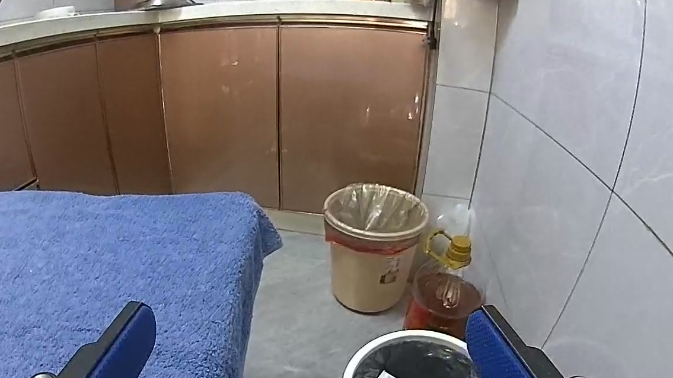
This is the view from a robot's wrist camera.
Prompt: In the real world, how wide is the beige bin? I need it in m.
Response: Roughly 0.236 metres.

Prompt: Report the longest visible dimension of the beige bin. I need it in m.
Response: Looks like 0.361 metres.

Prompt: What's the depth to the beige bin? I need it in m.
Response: Roughly 0.894 metres from the viewpoint.

